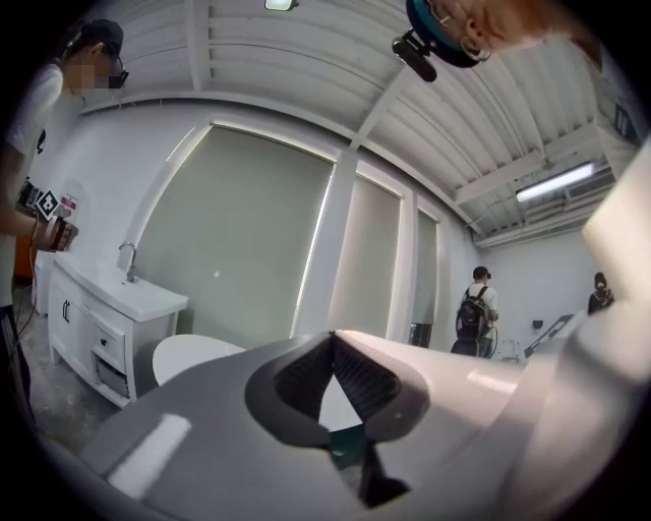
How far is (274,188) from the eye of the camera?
1275 mm

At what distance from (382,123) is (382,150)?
0.29 metres

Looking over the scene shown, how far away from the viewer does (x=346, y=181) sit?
1411 mm

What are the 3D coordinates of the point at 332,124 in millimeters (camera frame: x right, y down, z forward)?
(26, -1319, 1239)

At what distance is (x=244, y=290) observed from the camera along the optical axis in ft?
3.46

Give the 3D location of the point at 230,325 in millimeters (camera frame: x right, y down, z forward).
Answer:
(-734, 502, 968)

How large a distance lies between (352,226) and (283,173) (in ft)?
2.80

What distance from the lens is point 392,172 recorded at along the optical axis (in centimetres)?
165.7

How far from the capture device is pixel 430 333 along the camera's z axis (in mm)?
1720

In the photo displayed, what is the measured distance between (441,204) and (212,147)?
3048 mm

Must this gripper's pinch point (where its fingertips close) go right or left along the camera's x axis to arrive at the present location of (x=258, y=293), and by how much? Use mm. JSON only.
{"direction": "left", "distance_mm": 545}

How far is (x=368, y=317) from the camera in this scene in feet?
4.61

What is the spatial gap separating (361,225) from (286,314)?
1.11 meters

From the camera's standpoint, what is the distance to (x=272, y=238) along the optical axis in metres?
1.20

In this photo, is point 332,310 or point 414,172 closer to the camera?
point 332,310

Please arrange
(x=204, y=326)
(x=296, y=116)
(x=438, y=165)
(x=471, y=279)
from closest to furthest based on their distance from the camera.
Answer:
(x=204, y=326)
(x=296, y=116)
(x=438, y=165)
(x=471, y=279)

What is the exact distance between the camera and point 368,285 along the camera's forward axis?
146.4cm

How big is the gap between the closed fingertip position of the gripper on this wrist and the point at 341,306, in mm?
1275

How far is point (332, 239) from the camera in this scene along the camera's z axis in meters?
1.25

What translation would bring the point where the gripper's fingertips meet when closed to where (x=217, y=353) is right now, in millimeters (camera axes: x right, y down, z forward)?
(-666, 511, 582)

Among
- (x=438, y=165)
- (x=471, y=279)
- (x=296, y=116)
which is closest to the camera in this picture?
(x=296, y=116)

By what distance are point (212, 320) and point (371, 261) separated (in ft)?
4.89

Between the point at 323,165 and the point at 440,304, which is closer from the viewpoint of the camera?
the point at 323,165

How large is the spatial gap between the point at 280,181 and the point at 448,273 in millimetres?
2325

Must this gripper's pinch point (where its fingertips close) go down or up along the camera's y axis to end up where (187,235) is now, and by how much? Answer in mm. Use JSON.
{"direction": "up", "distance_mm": 225}

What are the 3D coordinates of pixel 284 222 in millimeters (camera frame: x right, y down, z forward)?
(-385, -301, 1264)
